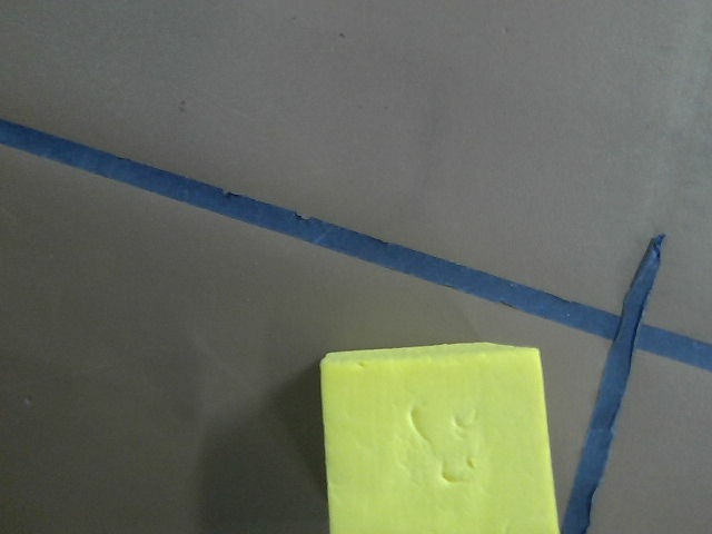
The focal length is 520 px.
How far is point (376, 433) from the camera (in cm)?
13.6
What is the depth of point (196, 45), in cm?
21.3
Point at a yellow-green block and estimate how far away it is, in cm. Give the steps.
Location: (436, 433)
Edge pixels: (326, 449), (547, 436)
Size in pixels = √((547 − 326)² + (449 − 436)²) = 221 px
Real size ≈ 5.8 cm
Depth = focal length × real size / size in pixels = 520 × 5.8 / 221 = 13.6 cm
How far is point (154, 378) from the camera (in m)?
0.199
